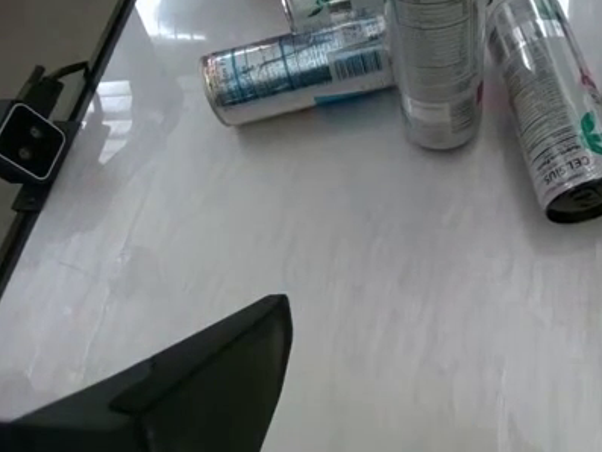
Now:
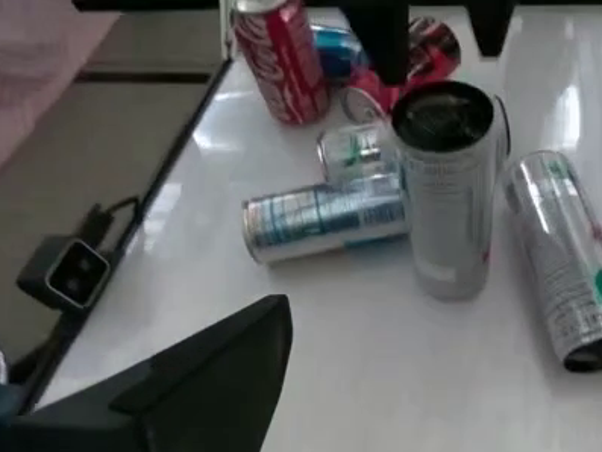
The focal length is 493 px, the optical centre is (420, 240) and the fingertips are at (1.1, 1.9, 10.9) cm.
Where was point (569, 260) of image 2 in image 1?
[554, 104]
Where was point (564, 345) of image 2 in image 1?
[547, 192]
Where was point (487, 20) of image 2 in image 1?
out of view
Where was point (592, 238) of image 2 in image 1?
[579, 83]
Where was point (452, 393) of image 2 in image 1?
[436, 249]
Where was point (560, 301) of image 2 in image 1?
[544, 147]
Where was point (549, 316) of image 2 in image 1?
[533, 164]
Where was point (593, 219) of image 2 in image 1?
[581, 63]
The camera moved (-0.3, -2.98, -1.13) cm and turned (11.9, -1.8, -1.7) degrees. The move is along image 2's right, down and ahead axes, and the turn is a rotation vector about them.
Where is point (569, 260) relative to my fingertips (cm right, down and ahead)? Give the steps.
Same point in image 1: (554, 104)
Lens distortion: small
With the camera's turn undone = (554, 104) rotated by (-11.9, 1.8, 1.7) degrees = (568, 213)
Parallax in y = 213 - 260 = -47 px
Pixels from centre = 213 - 240 = -27 px
Depth = (focal length × move down - pixels from centre × move ahead) / parallax = (493 × (-2.98) - (-27) × (-1.13)) / (-47) = (-1469.14 - 30.51) / (-47) = -1499.65 / (-47) = 31.9 cm
Right of the camera = (x - centre x) × depth / focal length = (569 - 420) × 31.9 / 493 = 9.6 cm
Down from the camera = (y - centre y) × depth / focal length = (260 - 240) × 31.9 / 493 = 1.3 cm
Offset = (right, down, depth) - fingertips = (9.6, 1.3, 31.9) - (1.1, 1.9, 10.9) = (8.5, -0.6, 21.0) cm
Would closing now pinch that exact spot? no
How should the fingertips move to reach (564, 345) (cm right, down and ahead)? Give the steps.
Same point in image 1: (547, 192)
Lens distortion: small
With the camera's turn undone = (547, 192) rotated by (-11.9, 1.8, 1.7) degrees = (564, 299)
Parallax in y = 299 - 345 = -46 px
Pixels from centre = 299 - 240 = 59 px
Depth = (focal length × move down - pixels from centre × move ahead) / parallax = (493 × (-2.98) - 59 × (-1.13)) / (-46) = (-1469.14 - (-66.67)) / (-46) = -1402.47 / (-46) = 30.5 cm
Right of the camera = (x - centre x) × depth / focal length = (564 - 420) × 30.5 / 493 = 8.9 cm
Down from the camera = (y - centre y) × depth / focal length = (345 - 240) × 30.5 / 493 = 6.5 cm
Offset = (right, down, depth) - fingertips = (8.9, 6.5, 30.5) - (1.1, 1.9, 10.9) = (7.8, 4.6, 19.6) cm
Would closing now pinch that exact spot? no
